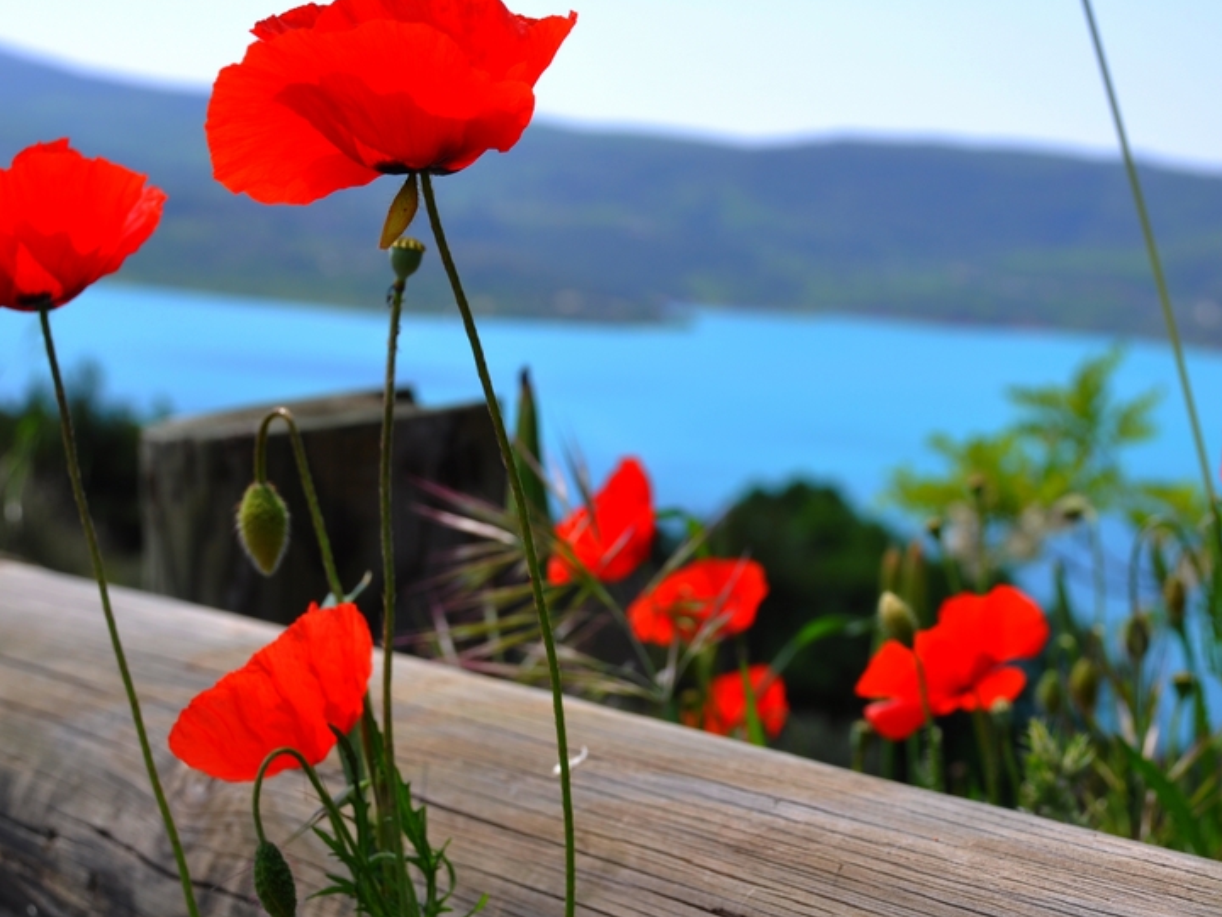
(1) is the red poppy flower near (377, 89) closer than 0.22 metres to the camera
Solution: no
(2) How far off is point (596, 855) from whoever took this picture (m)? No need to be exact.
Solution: 0.48
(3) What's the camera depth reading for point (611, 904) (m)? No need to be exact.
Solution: 0.47
